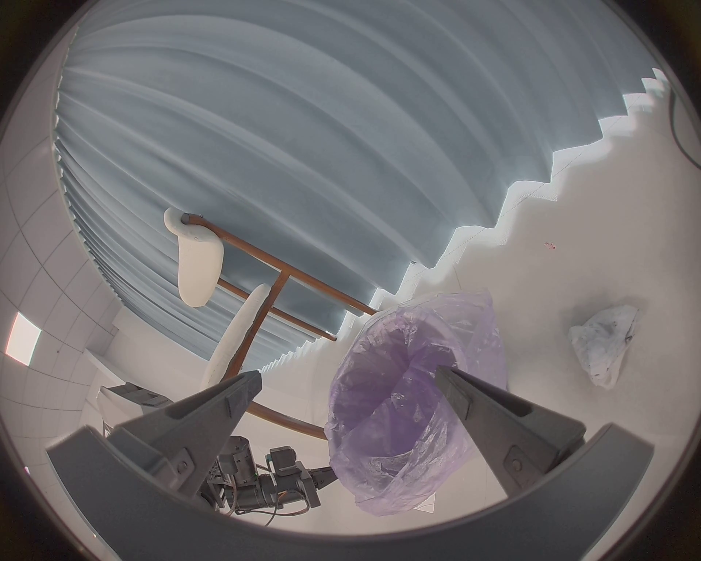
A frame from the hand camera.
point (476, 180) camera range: 0.376 m.
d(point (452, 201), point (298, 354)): 1.254 m.
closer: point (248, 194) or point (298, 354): Point (248, 194).
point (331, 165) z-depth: 0.412 m.
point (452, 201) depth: 0.438 m.
